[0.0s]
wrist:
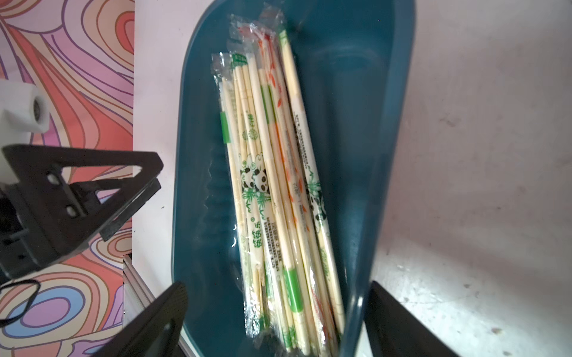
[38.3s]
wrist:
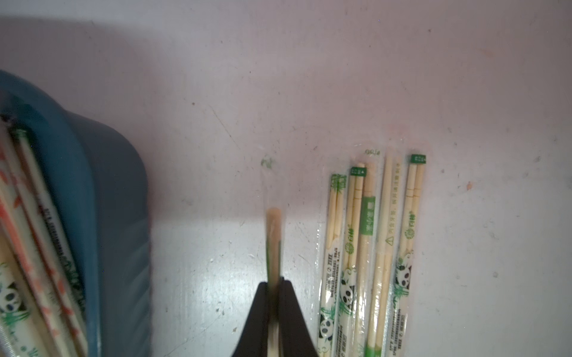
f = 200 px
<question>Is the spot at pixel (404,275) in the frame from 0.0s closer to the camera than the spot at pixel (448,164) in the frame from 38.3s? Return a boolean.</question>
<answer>true</answer>
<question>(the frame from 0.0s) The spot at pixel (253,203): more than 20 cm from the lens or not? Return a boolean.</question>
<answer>false</answer>
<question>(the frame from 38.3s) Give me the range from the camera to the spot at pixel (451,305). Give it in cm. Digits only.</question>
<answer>17.0</answer>
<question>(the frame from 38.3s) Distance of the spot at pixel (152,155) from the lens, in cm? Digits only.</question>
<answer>14.2</answer>
